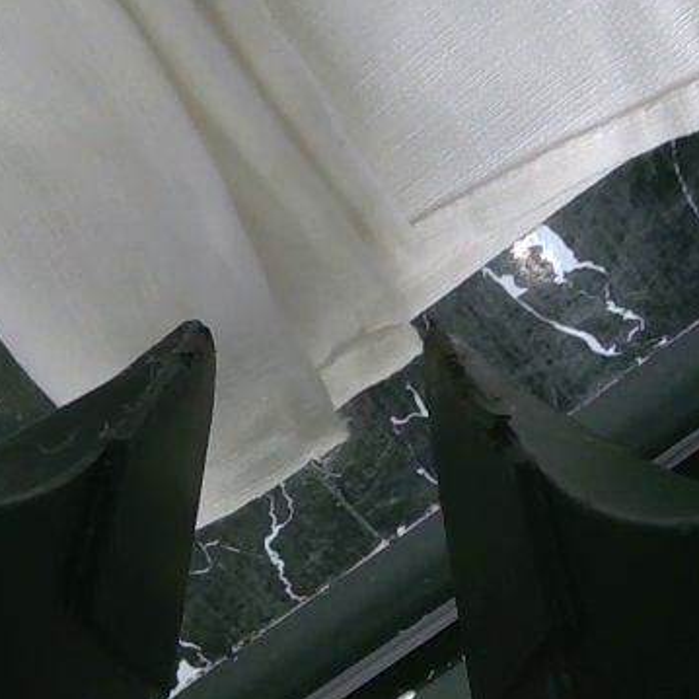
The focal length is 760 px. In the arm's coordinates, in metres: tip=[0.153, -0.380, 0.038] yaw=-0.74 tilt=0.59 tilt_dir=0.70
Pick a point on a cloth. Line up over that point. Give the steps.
Cloth: pixel (324, 28)
Spot straight below the gripper: (318, 316)
Offset right in the picture ≈ 0.001 m
Offset up in the picture ≈ 0.060 m
Picture right, in the arm's axes = (cos(yaw), sin(yaw)) = (cos(-0.74), sin(-0.74)) = (0.738, -0.674)
Picture up, in the arm's axes = (-sin(yaw), cos(yaw)) = (0.674, 0.738)
Move = offset right × picture right + offset up × picture up = 0.001 × (0.738, -0.674) + 0.060 × (0.674, 0.738) = (0.041, 0.044) m
Goal = tip + move = (0.153, -0.380) + (0.041, 0.044) = (0.194, -0.336) m
Length of the move = √(0.041² + 0.044²) = 0.060 m
Lined up to begin with (within 0.02 m)? 0.060 ≥ 0.02, so no
